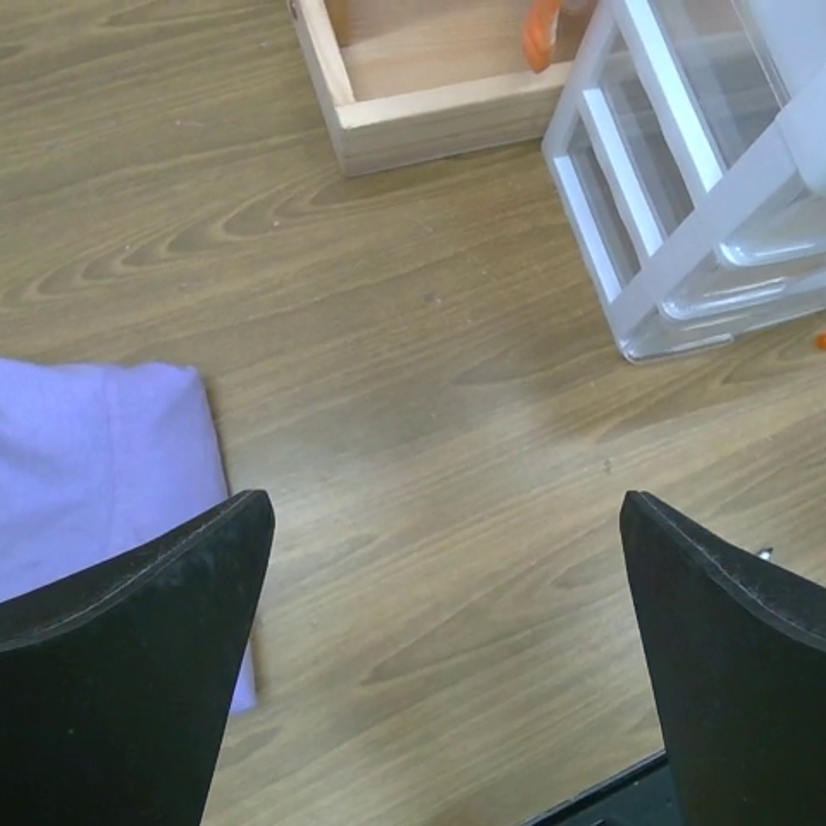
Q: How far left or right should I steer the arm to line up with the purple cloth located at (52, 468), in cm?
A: Around 20.6 cm left.
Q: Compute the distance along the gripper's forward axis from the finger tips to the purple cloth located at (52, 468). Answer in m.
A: Looks like 0.116 m.
